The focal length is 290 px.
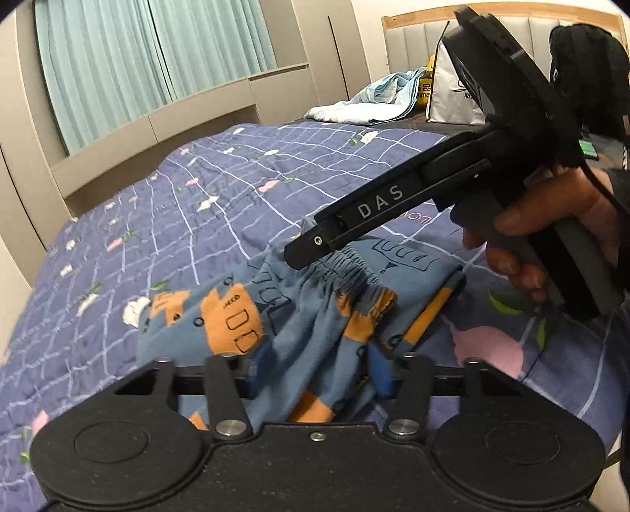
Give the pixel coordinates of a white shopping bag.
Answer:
(453, 95)

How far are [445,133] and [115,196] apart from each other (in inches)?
50.64

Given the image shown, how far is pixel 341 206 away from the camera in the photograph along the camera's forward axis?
137 mm

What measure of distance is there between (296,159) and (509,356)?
549 mm

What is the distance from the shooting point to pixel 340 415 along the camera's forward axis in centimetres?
14.6

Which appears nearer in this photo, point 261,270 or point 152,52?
point 261,270

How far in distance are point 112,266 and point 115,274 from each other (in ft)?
0.139

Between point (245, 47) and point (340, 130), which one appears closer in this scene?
point (340, 130)

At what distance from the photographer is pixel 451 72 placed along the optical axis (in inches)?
26.79

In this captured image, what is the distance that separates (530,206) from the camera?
0.099 m

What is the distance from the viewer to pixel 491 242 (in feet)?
0.434

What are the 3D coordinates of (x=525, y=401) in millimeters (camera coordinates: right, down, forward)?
(56, 35, 60)

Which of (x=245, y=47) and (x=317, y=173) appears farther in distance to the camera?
(x=245, y=47)

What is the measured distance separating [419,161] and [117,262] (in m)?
0.520

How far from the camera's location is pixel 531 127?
0.081 metres

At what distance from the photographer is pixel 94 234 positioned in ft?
2.153

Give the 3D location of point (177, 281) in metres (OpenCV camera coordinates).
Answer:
(-0.172, 0.011, 0.331)

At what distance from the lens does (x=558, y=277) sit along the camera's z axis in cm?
11.2
